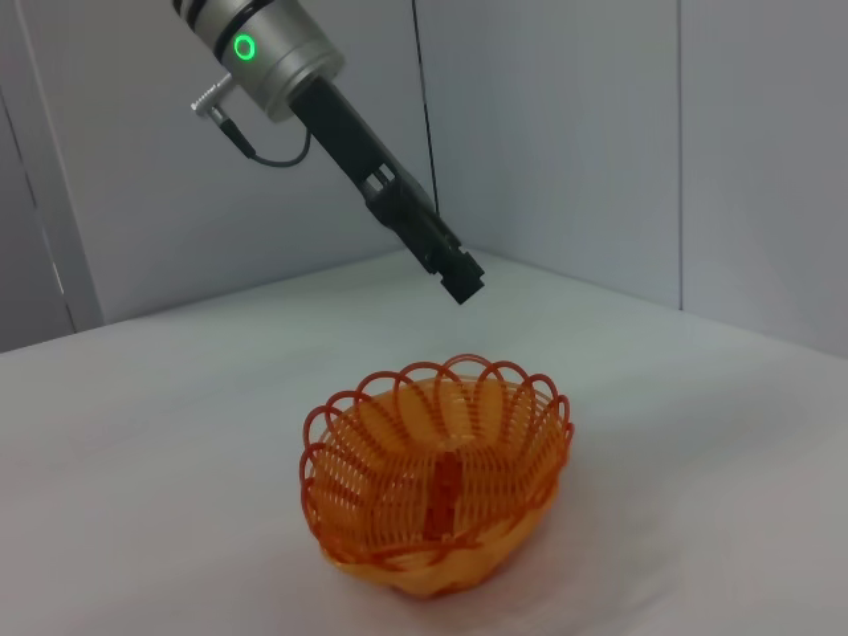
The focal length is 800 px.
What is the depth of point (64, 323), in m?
1.008
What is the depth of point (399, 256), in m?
0.927
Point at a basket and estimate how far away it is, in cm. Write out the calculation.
Position in the image: (431, 476)
Opposite edges: (303, 501), (568, 454)
Apparent size = √((568 − 303)² + (501 − 454)²) = 269 px
Physical size ≈ 12.5 cm
Distance = focal length × physical size ÷ apparent size = 800 × 12.5 ÷ 269 = 37.2 cm
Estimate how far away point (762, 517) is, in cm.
37.3
